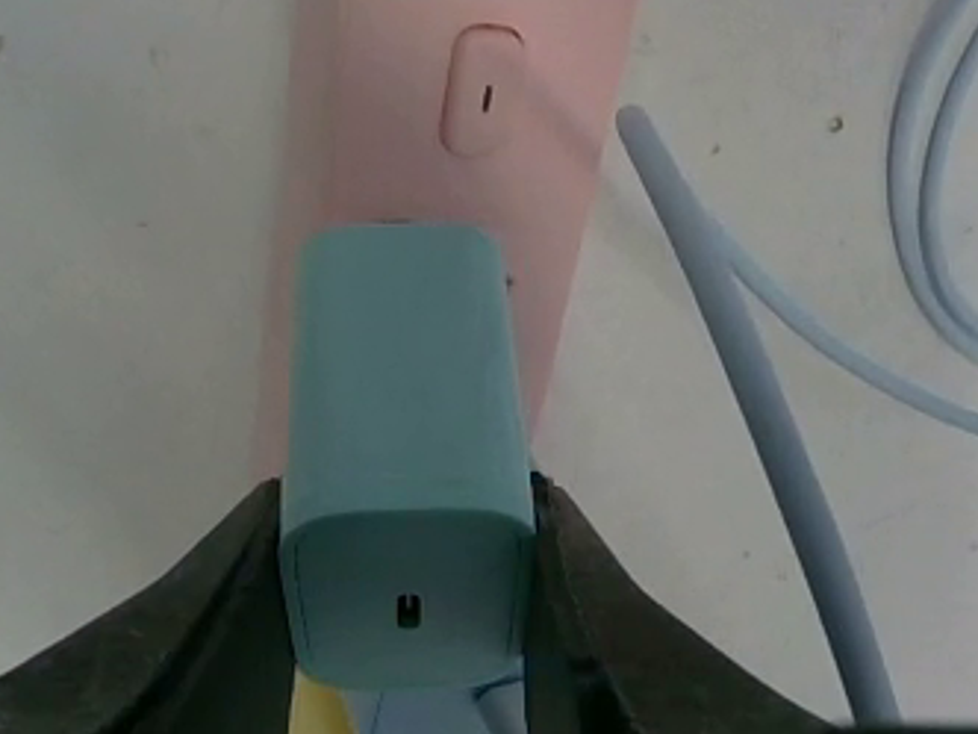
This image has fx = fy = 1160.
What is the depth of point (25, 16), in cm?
17.3
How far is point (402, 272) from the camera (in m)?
0.139
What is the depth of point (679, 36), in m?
0.194
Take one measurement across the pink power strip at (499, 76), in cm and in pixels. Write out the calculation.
Actual size ≈ 5.1 cm
Edge pixels: (292, 57), (617, 87)
Size in the image = √((617 − 292)² + (87 − 57)²) = 326 px
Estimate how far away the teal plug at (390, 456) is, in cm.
12.2
